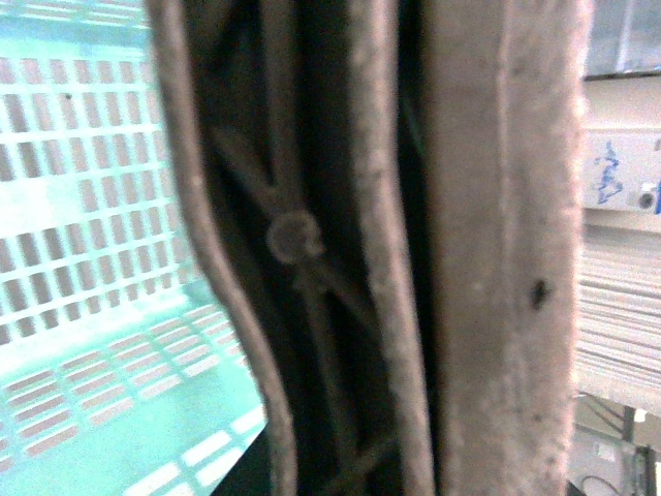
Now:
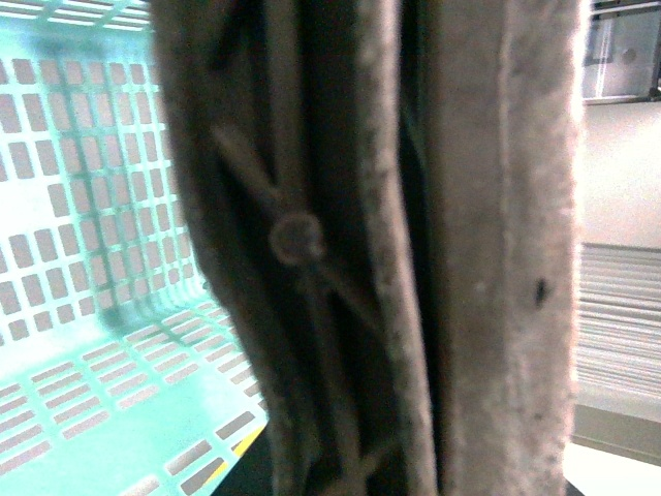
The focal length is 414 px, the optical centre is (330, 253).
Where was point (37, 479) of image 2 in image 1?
out of view
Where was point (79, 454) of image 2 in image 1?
out of view
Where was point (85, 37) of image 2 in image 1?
out of view
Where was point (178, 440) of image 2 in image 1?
out of view
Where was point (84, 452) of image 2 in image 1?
out of view
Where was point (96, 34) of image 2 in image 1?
out of view
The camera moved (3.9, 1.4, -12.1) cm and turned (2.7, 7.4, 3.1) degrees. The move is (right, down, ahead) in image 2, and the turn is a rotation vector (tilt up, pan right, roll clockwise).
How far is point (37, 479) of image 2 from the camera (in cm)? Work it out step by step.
Match in image 1: out of view, so can't triangulate
Depth ≈ 19.4 cm
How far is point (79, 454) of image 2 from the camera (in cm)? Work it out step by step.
Match in image 1: out of view, so can't triangulate
Depth ≈ 20.6 cm
